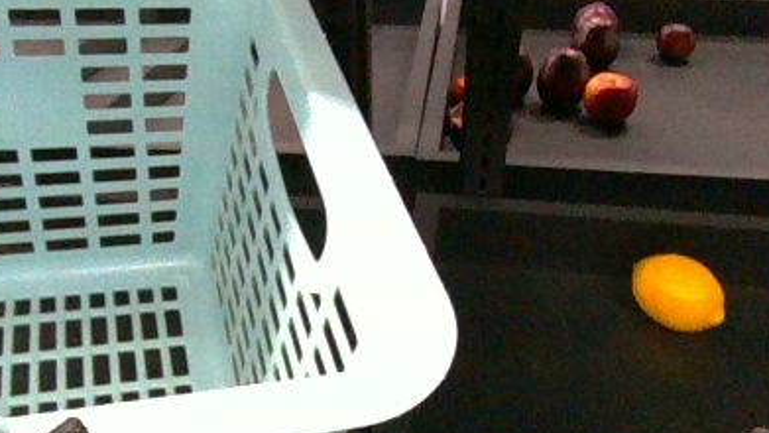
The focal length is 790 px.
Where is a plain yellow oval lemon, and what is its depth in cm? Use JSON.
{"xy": [677, 294], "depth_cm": 74.5}
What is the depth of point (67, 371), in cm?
42.1
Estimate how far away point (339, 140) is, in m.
0.278
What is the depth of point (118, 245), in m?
0.464
